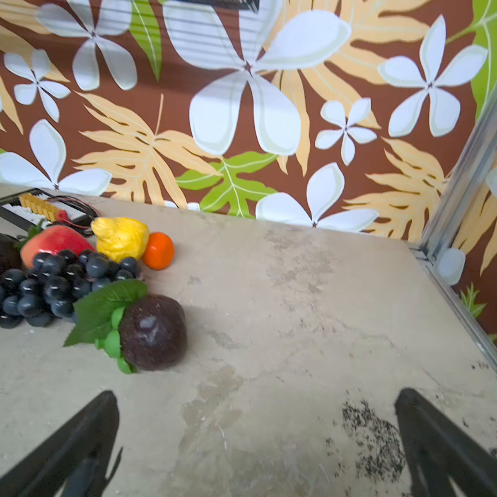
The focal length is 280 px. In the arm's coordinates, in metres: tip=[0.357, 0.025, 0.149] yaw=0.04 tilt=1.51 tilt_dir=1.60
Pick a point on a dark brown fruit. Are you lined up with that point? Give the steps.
Dark brown fruit: pixel (152, 328)
Where the gripper would land if it went straight down: below the image
Offset right in the image ≈ -0.073 m
Offset up in the image ≈ 0.103 m
Image right, in the arm's axes = (cos(yaw), sin(yaw)) = (cos(0.04), sin(0.04)) = (0.999, 0.040)
Image up, in the arm's axes = (-sin(yaw), cos(yaw)) = (-0.040, 0.999)
Move = offset right · image right + offset up · image up = -0.073 · (0.999, 0.040) + 0.103 · (-0.040, 0.999) = (-0.077, 0.100) m
Goal = tip + move = (0.357, 0.025) + (-0.077, 0.100) = (0.280, 0.125) m
Length of the move = √((-0.077)² + 0.100²) = 0.126 m
Lined up (within 0.02 m)? 0.126 ≥ 0.02, so no
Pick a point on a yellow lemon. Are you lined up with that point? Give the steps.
Yellow lemon: pixel (121, 233)
Where the gripper would land if it went straight down: below the image
Offset right in the image ≈ -0.137 m
Offset up in the image ≈ 0.207 m
Image right, in the arm's axes = (cos(yaw), sin(yaw)) = (cos(0.04), sin(0.04)) = (0.999, 0.040)
Image up, in the arm's axes = (-sin(yaw), cos(yaw)) = (-0.040, 0.999)
Move = offset right · image right + offset up · image up = -0.137 · (0.999, 0.040) + 0.207 · (-0.040, 0.999) = (-0.145, 0.201) m
Goal = tip + move = (0.357, 0.025) + (-0.145, 0.201) = (0.212, 0.226) m
Length of the move = √((-0.145)² + 0.201²) = 0.248 m
Lined up (within 0.02 m)? 0.248 ≥ 0.02, so no
